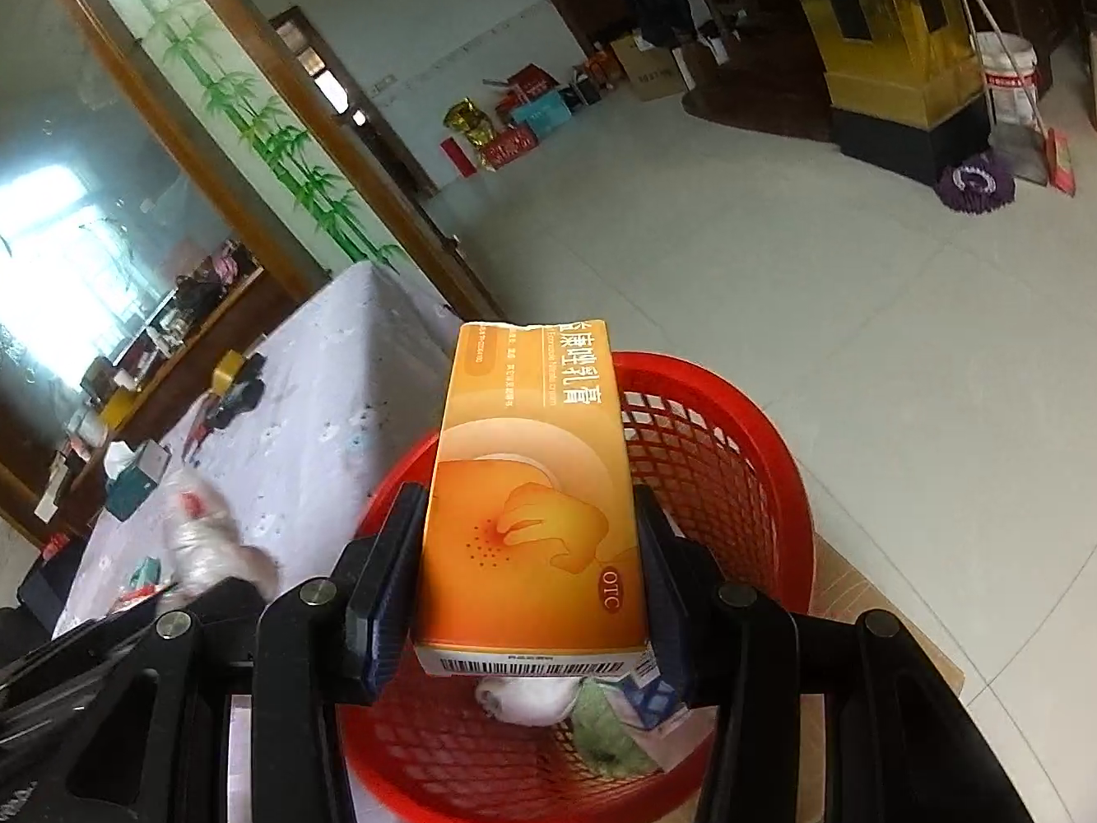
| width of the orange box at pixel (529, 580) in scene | 4.5 centimetres |
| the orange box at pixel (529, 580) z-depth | 9.5 centimetres |
